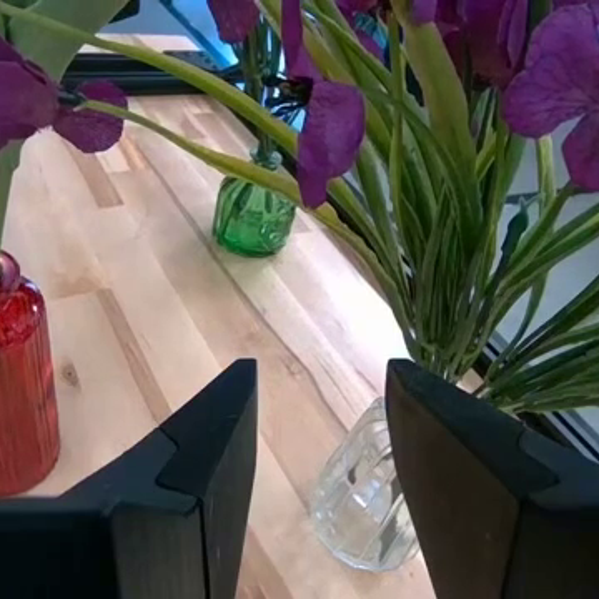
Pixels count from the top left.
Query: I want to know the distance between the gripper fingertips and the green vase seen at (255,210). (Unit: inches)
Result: 13.5 inches
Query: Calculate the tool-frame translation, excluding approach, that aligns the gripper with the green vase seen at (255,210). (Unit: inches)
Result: 1.3 inches left / 1.4 inches down
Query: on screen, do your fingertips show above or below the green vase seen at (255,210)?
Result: below
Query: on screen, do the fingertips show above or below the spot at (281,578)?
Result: above
